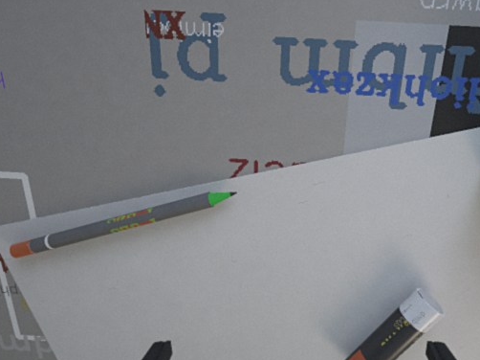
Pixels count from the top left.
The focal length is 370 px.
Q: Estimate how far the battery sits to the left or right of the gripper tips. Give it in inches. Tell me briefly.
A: Around 2.3 inches to the right.
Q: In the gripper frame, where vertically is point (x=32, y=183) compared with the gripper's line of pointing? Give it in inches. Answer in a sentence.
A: Nudge it 0.9 inches up.
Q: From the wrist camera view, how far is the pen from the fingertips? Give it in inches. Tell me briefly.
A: About 5.6 inches from the pen.
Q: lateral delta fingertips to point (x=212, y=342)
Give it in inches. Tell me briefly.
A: Best guess: 2.2 inches to the left.
